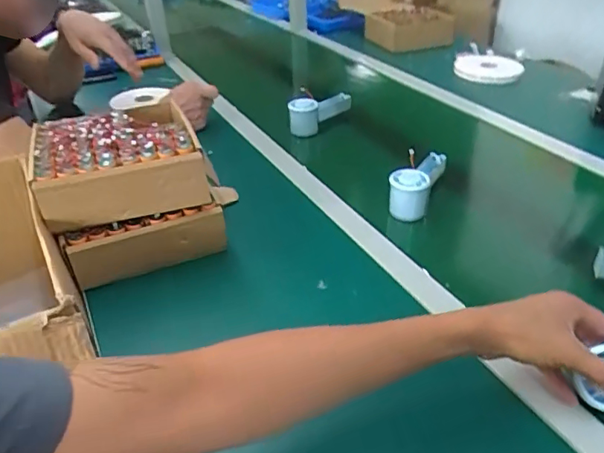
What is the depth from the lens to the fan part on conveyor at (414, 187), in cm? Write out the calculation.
Opposite edges: (433, 151), (401, 221)
Actual span across the line of sight ≈ 11.5 cm
Span in the image = sqrt((433 - 401)^2 + (221 - 151)^2) = 77 px
Focal length ≈ 510 px
Distance from the camera = focal length * actual span / span in the image = 510 * 11.5 / 77 = 76.2 cm
